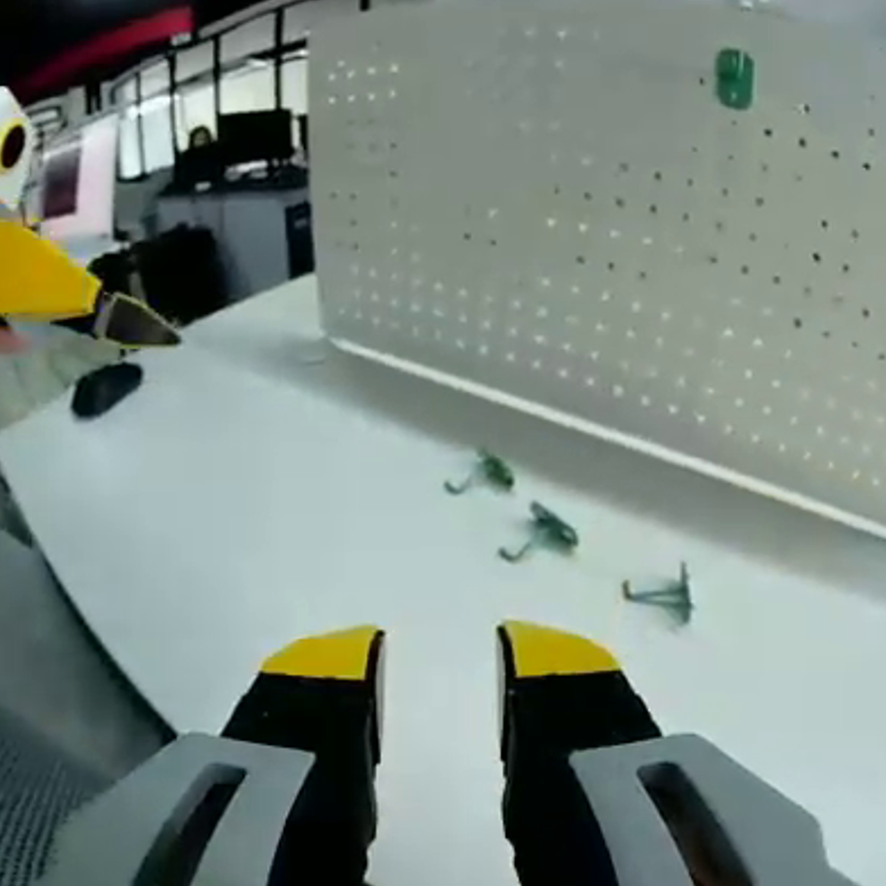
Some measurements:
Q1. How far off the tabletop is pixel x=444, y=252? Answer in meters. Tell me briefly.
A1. Measured up from the tabletop, pixel x=444, y=252 is at 0.14m.

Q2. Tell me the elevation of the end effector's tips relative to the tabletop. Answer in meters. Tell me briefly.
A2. The fingertips are 0.13m off the tabletop.

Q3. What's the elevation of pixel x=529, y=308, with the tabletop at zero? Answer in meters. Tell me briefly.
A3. Measured up from the tabletop, pixel x=529, y=308 is at 0.10m.

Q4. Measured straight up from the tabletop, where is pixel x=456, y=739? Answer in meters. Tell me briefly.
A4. Pixel x=456, y=739 is 0.00m above the tabletop.

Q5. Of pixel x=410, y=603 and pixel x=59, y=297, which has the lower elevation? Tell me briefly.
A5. Of pixel x=410, y=603 and pixel x=59, y=297, pixel x=410, y=603 is lower.

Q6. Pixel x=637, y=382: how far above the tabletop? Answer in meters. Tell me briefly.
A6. Measured up from the tabletop, pixel x=637, y=382 is at 0.06m.

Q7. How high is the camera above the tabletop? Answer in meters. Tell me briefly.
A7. The lens's height over the tabletop is 0.25m.

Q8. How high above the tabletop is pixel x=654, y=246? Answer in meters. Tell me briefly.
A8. Relative to the tabletop, the height of pixel x=654, y=246 is 0.18m.

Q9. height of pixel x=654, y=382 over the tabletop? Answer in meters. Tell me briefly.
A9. Relative to the tabletop, the height of pixel x=654, y=382 is 0.07m.

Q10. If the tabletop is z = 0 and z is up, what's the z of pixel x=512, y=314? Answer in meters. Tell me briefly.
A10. Relative to the tabletop, the height of pixel x=512, y=314 is 0.09m.

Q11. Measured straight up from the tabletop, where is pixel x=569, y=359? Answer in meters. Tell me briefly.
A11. Relative to the tabletop, the height of pixel x=569, y=359 is 0.06m.

